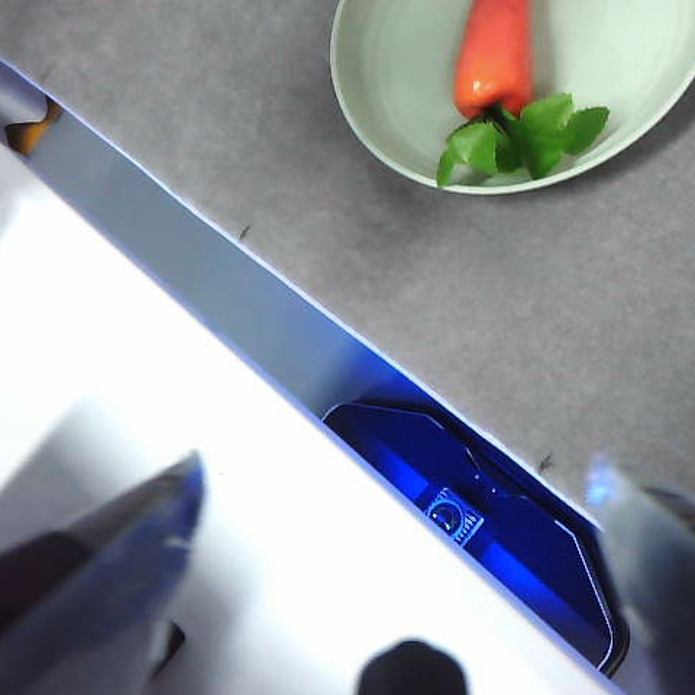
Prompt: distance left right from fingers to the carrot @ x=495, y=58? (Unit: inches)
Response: right 2

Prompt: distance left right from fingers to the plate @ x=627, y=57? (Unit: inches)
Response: right 5

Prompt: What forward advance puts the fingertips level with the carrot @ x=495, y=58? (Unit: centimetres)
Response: 23

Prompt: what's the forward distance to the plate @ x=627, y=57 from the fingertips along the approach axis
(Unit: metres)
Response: 0.25

